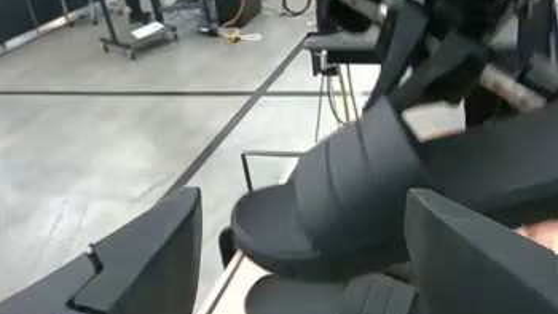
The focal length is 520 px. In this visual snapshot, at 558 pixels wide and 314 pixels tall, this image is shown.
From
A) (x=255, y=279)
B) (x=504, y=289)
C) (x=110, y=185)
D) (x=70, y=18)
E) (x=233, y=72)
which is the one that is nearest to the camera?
(x=504, y=289)

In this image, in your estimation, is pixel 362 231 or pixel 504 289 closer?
pixel 504 289

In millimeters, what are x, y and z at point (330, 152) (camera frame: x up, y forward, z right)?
(3, 311, 30)

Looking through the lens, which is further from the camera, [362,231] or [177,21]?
[177,21]

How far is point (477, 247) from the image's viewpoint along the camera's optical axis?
0.263 feet

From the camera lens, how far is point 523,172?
276 millimetres

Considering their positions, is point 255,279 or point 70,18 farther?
point 70,18

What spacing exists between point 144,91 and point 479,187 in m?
3.766

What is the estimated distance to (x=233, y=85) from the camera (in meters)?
3.648

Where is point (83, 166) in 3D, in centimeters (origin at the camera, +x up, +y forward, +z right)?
(-5.4, 297.2, -114.0)

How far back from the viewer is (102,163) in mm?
2971

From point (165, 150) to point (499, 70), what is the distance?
2768 millimetres

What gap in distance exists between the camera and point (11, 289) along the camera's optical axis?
7.070ft

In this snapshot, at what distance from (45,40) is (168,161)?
349.5 centimetres

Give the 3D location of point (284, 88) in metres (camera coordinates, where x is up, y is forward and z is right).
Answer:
(0.463, 3.448, 0.033)

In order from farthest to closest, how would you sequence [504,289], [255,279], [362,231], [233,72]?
[233,72] > [255,279] > [362,231] > [504,289]

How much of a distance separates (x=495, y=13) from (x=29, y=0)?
588.3cm

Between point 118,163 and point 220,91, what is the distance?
970 millimetres

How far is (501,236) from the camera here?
3.26 inches

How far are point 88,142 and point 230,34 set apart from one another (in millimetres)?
1827

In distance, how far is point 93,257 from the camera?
0.074 m

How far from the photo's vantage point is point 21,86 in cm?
436.1

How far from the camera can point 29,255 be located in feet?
7.672
